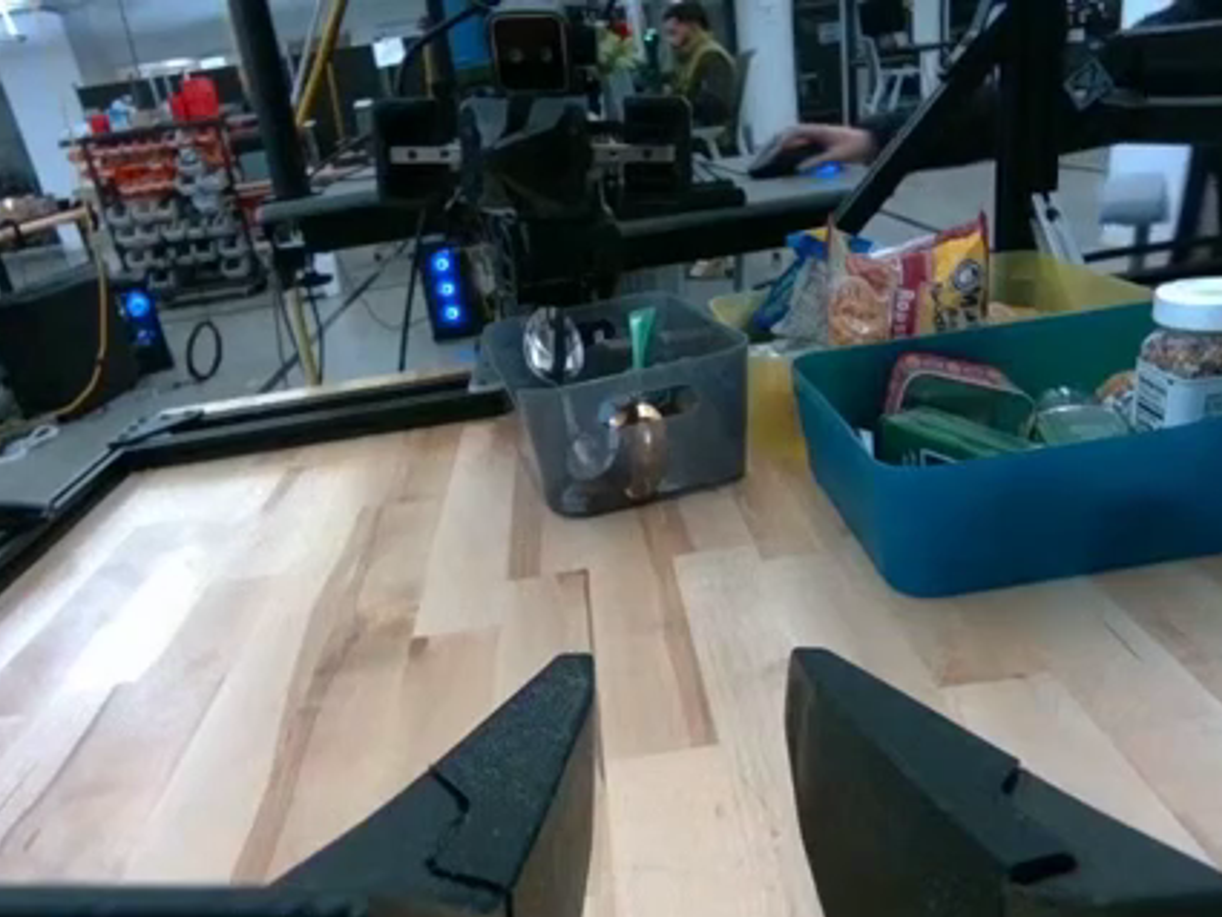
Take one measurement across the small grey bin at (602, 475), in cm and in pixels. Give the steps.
Real size ~ 12.7 cm
Edges: (525, 422), (745, 379)
Size in the image = sqrt((745 - 525)**2 + (422 - 379)**2) = 224 px
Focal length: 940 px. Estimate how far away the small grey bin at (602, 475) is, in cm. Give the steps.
Depth = focal length * real size / size in the image = 940 * 12.7 / 224 = 53.3 cm
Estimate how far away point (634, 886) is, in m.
0.293
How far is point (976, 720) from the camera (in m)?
0.340
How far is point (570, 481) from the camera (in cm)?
53.6
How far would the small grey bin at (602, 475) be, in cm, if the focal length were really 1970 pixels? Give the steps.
Depth = focal length * real size / size in the image = 1970 * 12.7 / 224 = 111.7 cm
